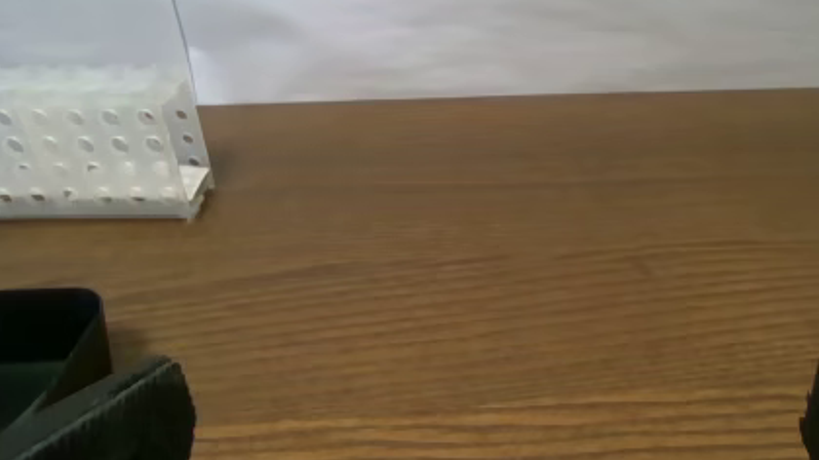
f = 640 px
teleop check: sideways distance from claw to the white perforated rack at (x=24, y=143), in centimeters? I'd say 33.0 centimeters left.
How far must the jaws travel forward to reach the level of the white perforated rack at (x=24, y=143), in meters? About 0.277 meters, forward only.
